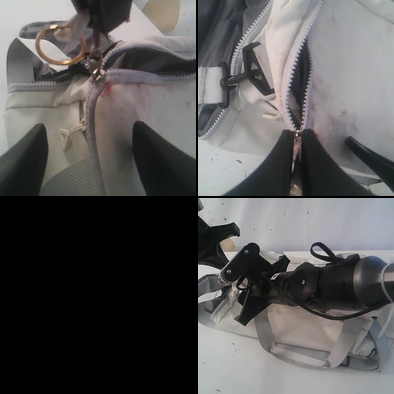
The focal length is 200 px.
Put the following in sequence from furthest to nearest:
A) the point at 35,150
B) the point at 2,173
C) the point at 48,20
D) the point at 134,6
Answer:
the point at 134,6
the point at 48,20
the point at 35,150
the point at 2,173

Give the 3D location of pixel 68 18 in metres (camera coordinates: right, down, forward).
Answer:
(-0.066, -0.179, 0.445)

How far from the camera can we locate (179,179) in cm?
6.7

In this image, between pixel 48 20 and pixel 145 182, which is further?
pixel 48 20

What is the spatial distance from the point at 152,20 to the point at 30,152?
0.59m

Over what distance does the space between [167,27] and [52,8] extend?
32.5cm

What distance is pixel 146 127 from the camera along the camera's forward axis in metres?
0.11

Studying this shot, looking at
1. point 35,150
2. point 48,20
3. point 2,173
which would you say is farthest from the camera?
point 48,20

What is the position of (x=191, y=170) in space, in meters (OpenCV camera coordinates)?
(0.031, 0.024, 0.072)

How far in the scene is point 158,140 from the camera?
0.311ft

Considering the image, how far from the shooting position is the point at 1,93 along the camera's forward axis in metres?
0.28

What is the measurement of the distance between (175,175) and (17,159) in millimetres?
58

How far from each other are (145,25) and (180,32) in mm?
95

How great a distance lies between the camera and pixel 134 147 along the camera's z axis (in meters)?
0.12

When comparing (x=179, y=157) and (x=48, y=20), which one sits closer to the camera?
(x=179, y=157)

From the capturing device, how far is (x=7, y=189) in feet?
0.21

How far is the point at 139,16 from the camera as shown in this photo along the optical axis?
1.884 ft

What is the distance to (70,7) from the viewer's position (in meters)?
0.47

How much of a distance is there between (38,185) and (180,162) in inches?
2.69

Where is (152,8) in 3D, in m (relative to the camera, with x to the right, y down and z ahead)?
(0.158, -0.257, 0.585)

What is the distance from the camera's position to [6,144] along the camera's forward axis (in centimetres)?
25.3

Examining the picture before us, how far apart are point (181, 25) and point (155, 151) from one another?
54.6 centimetres

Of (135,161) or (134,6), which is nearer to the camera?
(135,161)
